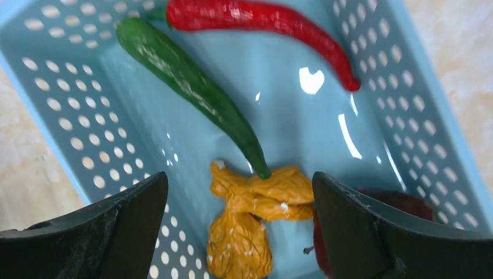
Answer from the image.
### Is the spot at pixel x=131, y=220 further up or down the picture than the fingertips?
down

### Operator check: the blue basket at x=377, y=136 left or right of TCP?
right

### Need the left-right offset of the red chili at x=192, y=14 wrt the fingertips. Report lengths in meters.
0.035m to the left

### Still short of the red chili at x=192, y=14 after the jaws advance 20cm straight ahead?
no

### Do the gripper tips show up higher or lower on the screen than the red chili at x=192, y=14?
lower

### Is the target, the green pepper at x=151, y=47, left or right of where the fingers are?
left

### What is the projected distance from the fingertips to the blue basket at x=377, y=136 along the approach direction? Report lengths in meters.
0.053m

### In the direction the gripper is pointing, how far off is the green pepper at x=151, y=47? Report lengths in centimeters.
9.6cm

